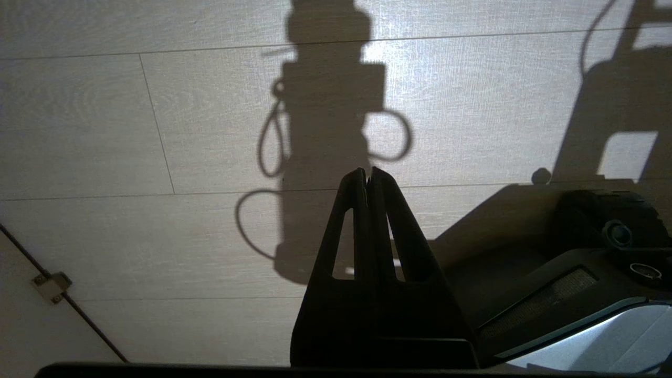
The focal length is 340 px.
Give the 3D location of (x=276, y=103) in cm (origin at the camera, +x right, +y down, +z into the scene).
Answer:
(-7.9, -11.6, 45.0)

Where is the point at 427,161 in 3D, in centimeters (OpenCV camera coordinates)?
(12.4, -4.2, 47.5)

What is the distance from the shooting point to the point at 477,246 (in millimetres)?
523

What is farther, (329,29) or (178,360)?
(178,360)

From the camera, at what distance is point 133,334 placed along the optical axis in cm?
63.6

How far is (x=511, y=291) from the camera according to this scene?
35.1cm

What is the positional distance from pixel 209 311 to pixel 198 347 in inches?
3.91

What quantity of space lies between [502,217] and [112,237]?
0.60 meters

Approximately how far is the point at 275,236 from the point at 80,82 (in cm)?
33.3

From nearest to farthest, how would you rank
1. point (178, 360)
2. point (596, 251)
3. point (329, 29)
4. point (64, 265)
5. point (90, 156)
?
point (596, 251) → point (329, 29) → point (90, 156) → point (64, 265) → point (178, 360)

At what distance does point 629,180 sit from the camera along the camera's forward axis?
0.48 metres

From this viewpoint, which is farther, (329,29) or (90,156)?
(90,156)

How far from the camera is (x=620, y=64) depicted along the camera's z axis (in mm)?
419

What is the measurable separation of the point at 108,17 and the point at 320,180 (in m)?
0.33

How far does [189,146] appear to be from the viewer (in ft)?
1.56

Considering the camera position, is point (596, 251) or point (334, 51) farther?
point (334, 51)

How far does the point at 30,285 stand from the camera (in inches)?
21.80

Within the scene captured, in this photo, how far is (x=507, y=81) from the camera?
43.1 cm

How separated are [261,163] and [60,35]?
290 mm

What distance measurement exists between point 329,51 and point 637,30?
363 mm

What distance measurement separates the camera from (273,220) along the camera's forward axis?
51.8 cm

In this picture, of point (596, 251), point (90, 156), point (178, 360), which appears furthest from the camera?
point (178, 360)

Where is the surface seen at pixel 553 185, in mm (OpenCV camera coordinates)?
(305, -10, 482)
